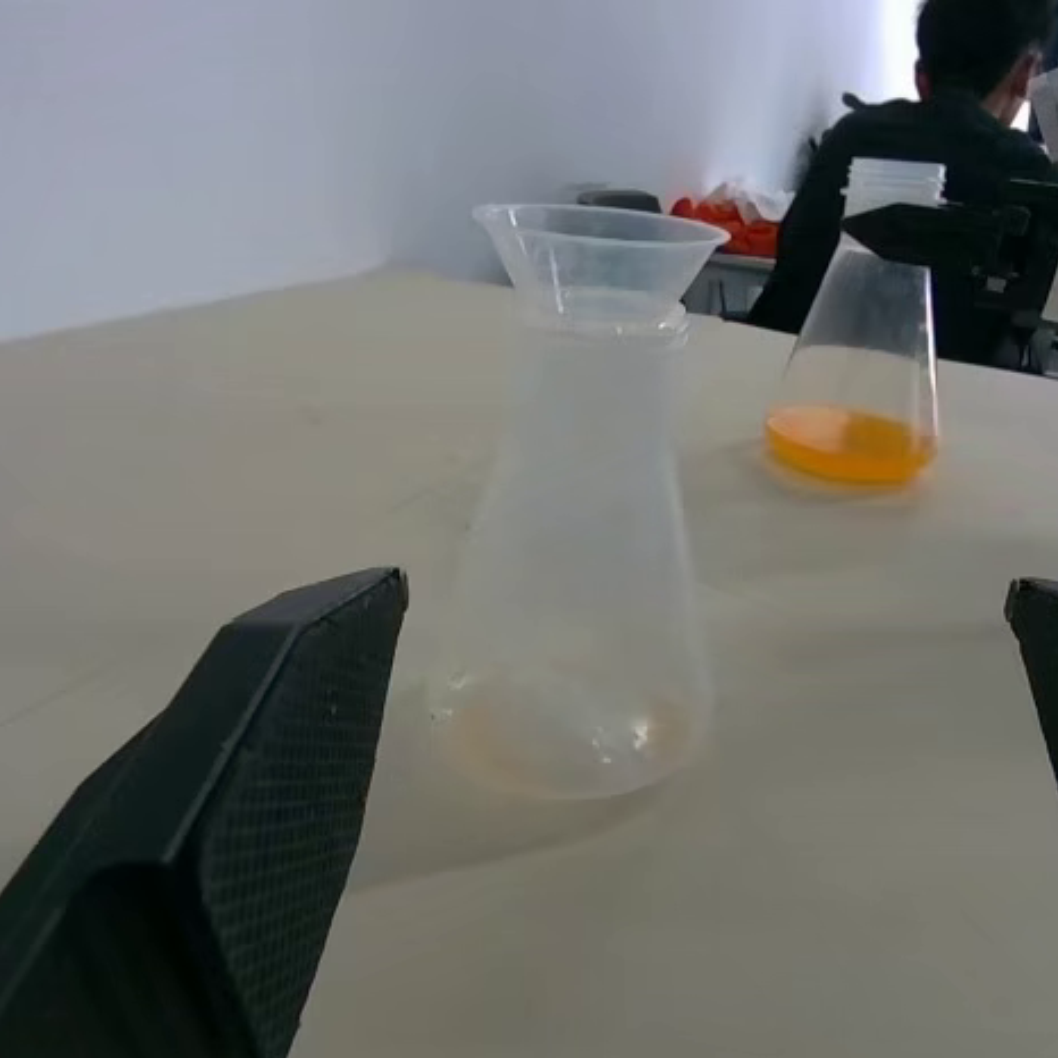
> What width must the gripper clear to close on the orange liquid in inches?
About 1.4 in.
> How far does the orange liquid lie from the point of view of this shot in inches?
About 17.0 in.
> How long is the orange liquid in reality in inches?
About 3.1 in.
